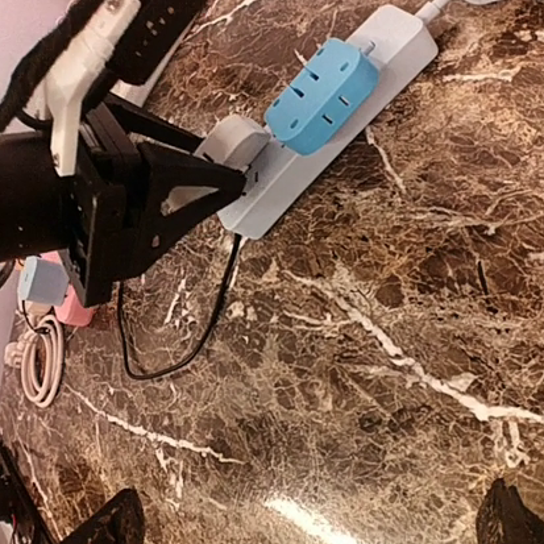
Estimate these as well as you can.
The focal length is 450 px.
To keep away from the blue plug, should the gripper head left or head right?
left
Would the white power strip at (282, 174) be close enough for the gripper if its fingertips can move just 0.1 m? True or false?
False.
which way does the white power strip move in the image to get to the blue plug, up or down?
up
